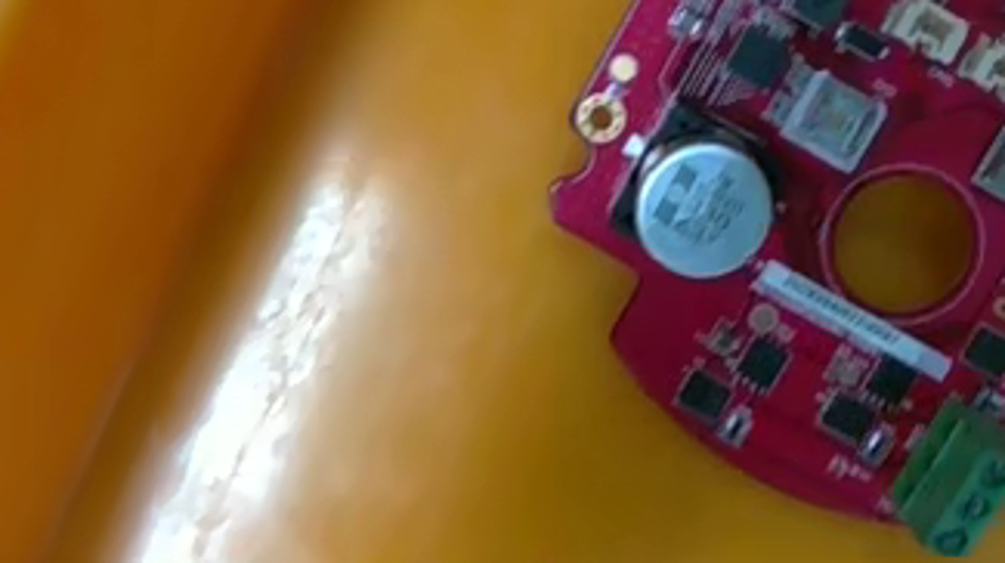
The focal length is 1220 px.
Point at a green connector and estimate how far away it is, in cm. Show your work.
Position in the image: (957, 474)
Endpoints: (915, 534), (996, 424)
Apparent size = sqrt((996 - 915)^2 + (534 - 424)^2) = 137 px
True size: about 1.7 cm
Depth = focal length * true size / apparent size = 1220 * 1.7 / 137 = 15.1 cm
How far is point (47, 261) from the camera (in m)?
0.12
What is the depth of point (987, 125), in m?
0.15
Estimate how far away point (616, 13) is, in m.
0.16
